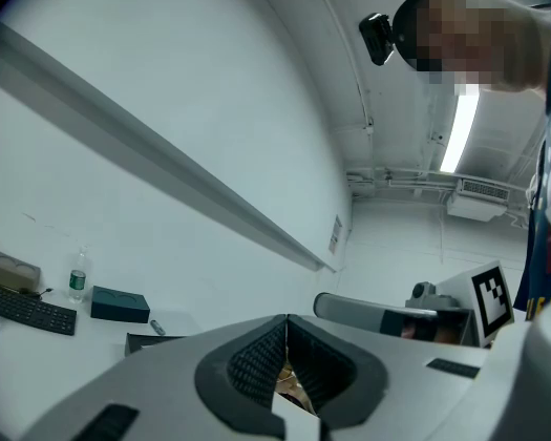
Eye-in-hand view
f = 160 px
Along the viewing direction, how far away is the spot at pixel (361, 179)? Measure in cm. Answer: Roughly 237.1 cm.
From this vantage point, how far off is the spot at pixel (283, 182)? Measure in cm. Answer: It's about 113.2 cm away.
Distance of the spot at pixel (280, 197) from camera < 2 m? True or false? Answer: True.
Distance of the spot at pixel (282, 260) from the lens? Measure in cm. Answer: I'd estimate 147.1 cm.
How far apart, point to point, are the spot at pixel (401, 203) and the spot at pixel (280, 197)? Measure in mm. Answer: I'd say 2609 mm.
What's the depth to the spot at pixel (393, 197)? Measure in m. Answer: I'd say 2.530 m.
